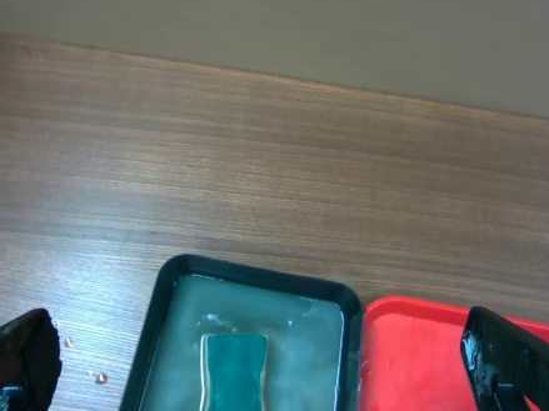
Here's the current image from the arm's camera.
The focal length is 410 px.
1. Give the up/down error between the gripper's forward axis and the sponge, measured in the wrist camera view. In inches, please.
8.5 in down
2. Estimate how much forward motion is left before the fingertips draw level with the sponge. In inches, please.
6.7 in
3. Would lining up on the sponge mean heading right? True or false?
False
